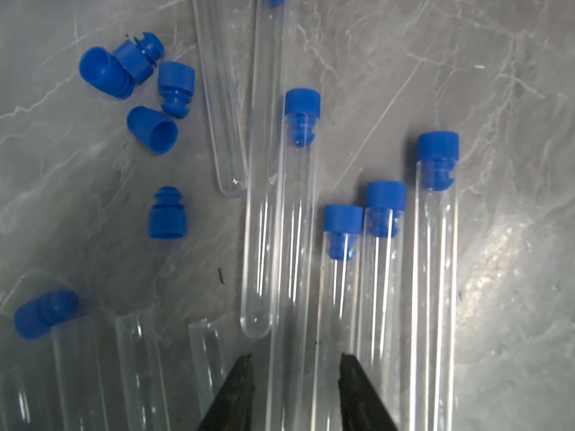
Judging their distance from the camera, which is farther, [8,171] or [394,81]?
[8,171]

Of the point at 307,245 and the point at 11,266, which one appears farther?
the point at 11,266

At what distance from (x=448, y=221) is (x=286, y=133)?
0.259 ft

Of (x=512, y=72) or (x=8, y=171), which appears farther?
(x=8, y=171)

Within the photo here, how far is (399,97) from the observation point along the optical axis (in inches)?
5.03

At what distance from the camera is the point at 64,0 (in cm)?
16.1

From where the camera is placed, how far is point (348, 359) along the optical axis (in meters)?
0.105

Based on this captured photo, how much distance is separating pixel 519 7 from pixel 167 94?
159 millimetres

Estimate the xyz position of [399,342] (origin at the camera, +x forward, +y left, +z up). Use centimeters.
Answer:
(12.2, -4.6, -4.9)

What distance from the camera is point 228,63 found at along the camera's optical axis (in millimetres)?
143

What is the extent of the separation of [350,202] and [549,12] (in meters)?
0.115

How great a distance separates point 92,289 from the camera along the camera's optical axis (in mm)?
148

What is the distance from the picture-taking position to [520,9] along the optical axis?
12.1cm

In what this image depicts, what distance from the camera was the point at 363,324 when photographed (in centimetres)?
12.5

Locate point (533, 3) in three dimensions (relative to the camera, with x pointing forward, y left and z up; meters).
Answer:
(0.120, -0.107, 0.086)

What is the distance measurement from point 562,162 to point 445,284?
0.219 ft

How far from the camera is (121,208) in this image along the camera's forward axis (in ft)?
0.485

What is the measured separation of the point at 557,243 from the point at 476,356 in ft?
0.175

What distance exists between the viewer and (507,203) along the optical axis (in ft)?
0.386

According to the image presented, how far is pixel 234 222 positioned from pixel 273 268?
2.7cm

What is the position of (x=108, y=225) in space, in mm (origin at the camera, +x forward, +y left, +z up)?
(148, 86, -4)
